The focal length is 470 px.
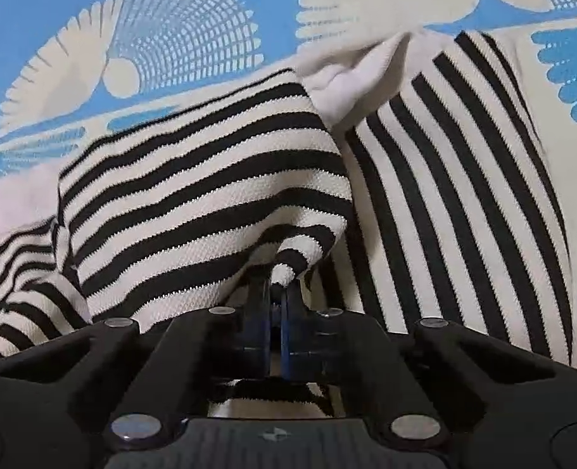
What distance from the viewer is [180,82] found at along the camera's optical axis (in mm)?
322

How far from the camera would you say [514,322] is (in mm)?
176

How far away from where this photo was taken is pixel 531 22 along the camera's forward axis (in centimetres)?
24.4

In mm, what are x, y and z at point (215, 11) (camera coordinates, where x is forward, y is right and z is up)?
(339, -58, 173)

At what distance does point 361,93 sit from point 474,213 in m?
0.088

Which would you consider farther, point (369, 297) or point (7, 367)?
point (369, 297)

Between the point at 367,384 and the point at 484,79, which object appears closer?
the point at 367,384

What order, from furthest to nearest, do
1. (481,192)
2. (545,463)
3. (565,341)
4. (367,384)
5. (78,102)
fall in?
(78,102), (481,192), (565,341), (367,384), (545,463)

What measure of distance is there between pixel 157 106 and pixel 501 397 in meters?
0.309

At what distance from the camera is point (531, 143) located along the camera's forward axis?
0.649ft

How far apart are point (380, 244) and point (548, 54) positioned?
15.7 cm

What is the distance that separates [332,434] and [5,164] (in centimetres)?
40.4

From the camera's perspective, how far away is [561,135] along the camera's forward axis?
216 mm

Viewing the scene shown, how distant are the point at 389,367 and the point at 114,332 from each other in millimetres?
52

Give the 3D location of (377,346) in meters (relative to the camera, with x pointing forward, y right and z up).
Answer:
(0.087, 0.017, -0.021)

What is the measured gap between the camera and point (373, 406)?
0.066m

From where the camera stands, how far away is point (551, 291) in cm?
17.6

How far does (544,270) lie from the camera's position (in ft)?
0.588

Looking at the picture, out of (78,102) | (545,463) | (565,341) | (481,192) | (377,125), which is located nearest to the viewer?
(545,463)

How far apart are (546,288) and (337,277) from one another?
0.092 meters

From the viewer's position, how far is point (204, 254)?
0.160 metres

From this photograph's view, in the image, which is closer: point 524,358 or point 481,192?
point 524,358

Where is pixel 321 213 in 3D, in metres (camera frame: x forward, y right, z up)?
(0.170, 0.012, 0.007)
